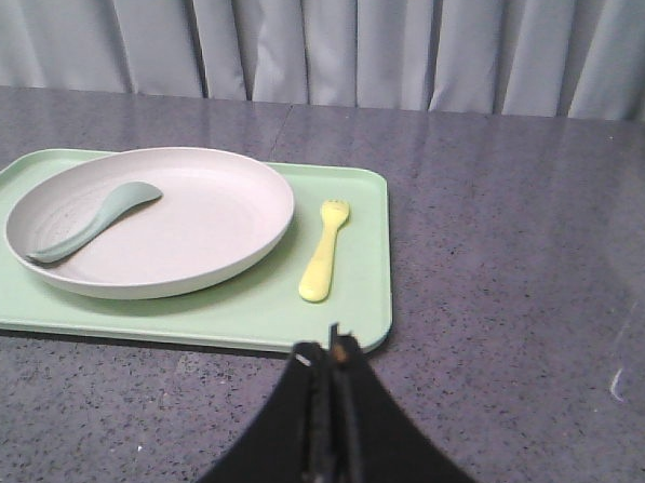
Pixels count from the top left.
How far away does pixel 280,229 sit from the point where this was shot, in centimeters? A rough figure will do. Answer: About 41 centimeters.
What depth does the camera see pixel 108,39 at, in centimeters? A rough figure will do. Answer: About 74 centimeters.
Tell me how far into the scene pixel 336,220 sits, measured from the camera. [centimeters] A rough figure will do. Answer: About 47 centimeters.
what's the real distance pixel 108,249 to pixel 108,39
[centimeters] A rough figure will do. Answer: About 45 centimeters.
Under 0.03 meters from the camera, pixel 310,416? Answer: No.
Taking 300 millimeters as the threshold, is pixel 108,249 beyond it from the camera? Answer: Yes.
